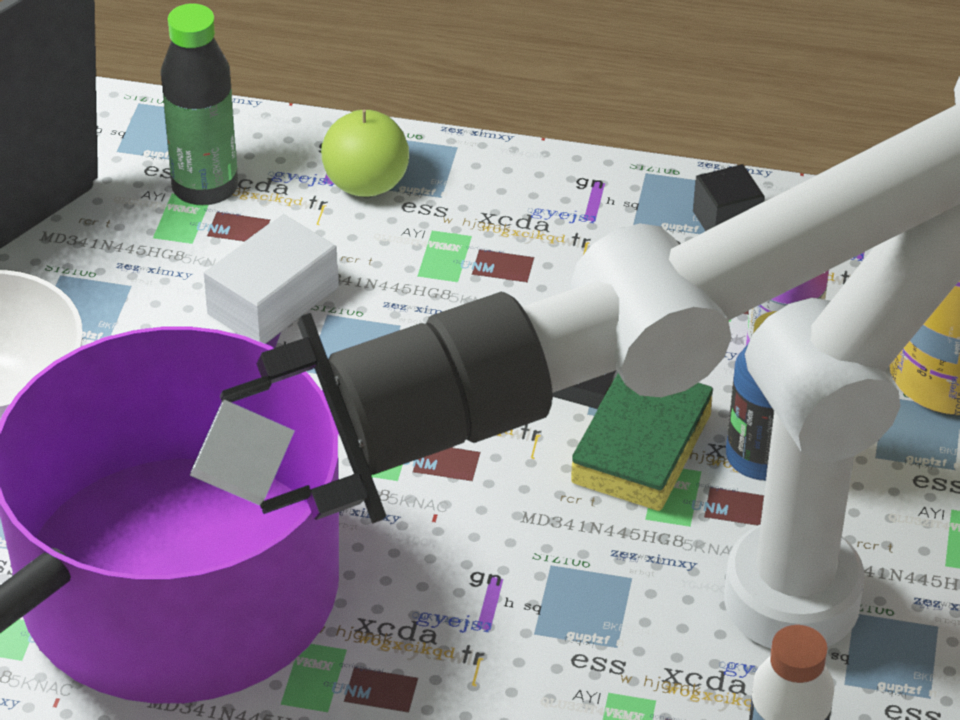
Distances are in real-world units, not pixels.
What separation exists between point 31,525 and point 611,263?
449 mm

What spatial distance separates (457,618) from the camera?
5.365ft

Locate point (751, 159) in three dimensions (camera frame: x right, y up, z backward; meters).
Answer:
(0.289, 0.214, -2.913)

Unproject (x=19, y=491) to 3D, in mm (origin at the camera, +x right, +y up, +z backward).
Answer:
(-275, -78, -1632)

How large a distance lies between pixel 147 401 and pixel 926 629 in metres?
0.49

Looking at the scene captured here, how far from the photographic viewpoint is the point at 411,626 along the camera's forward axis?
5.350ft

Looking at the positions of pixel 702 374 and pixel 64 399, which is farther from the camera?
pixel 64 399

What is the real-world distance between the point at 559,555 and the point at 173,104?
421 millimetres

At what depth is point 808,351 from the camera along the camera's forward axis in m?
1.49

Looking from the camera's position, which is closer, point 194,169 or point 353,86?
point 194,169

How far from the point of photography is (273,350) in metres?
1.37

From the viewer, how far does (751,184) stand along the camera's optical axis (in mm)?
1860

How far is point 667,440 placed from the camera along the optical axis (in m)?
1.71

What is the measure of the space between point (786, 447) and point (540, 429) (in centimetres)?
25.8

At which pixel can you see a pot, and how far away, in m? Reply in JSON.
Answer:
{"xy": [146, 514], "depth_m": 1.687}

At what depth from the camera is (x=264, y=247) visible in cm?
180.5

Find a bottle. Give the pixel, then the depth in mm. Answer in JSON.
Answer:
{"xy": [198, 110], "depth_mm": 1834}

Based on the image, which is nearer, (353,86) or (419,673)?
(419,673)

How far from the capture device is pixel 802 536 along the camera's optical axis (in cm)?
156.7
